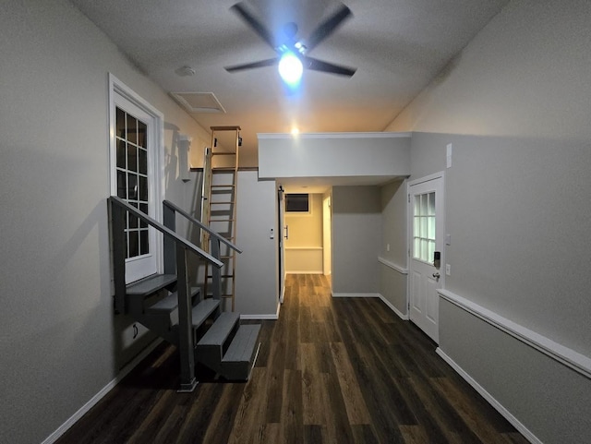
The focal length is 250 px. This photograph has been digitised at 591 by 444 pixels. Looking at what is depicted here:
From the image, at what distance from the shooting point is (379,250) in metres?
4.63

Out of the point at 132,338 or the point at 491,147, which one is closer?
the point at 491,147

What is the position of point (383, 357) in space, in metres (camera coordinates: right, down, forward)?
(0.93, 1.43, 2.60)

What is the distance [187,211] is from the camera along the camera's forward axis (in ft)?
11.9

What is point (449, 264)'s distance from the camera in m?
2.55

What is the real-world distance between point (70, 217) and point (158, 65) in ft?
5.83

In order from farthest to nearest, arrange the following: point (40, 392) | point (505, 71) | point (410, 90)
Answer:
1. point (410, 90)
2. point (505, 71)
3. point (40, 392)

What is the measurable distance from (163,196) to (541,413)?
3.77 meters

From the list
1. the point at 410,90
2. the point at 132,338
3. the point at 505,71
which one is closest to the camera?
the point at 505,71

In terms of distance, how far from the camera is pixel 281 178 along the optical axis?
362 centimetres

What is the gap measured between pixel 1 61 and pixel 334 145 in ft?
10.0

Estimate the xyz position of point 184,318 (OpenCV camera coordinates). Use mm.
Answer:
(-940, 811, 2084)

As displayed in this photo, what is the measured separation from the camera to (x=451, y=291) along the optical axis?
8.28 feet

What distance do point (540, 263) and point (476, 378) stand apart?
3.87ft

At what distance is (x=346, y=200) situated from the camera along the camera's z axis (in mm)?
4652

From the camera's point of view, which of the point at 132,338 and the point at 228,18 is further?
the point at 132,338

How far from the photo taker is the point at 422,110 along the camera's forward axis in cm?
308

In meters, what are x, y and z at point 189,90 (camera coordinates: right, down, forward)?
(-1.31, -1.62, 3.05)

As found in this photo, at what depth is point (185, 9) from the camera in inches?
74.0

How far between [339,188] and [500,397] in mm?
3506

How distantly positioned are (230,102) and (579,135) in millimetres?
3407

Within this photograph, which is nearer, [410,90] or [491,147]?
[491,147]

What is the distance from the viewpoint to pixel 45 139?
158cm
